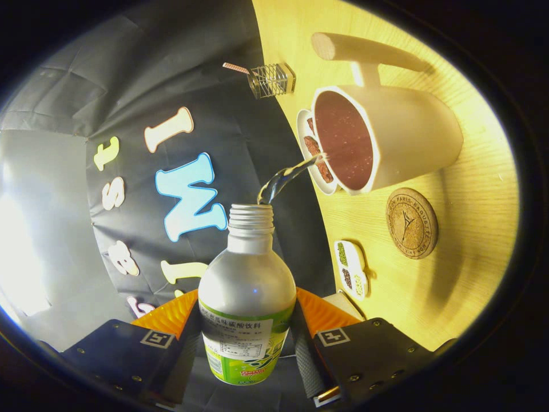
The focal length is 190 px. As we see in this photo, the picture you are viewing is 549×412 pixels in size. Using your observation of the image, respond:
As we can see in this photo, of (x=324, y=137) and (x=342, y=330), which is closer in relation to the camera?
(x=342, y=330)

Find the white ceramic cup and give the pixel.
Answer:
(407,137)

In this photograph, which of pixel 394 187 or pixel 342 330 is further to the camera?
pixel 394 187

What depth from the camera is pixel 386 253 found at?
0.773 feet

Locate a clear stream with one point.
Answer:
[288, 177]

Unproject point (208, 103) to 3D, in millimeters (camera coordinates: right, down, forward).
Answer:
(-262, -510, 658)

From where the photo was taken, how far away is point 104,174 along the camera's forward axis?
0.741 m

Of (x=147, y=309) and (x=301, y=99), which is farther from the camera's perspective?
(x=147, y=309)

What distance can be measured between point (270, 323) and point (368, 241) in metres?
0.263

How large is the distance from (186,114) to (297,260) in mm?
825

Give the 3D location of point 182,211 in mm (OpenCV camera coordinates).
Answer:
(-361, 23, 674)

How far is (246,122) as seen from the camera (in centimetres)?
64.3

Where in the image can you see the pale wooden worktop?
(470, 229)

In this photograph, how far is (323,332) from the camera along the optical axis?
67 millimetres

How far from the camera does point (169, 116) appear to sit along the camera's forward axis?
0.679m

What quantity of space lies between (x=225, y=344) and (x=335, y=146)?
17.7 centimetres

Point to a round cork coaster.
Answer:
(412, 223)

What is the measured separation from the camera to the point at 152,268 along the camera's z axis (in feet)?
2.320

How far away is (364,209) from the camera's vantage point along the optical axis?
0.927ft

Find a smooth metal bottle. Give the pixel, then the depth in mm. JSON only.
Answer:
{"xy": [247, 297], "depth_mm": 84}

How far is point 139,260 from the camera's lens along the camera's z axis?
71.7 cm

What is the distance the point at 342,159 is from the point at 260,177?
524 millimetres
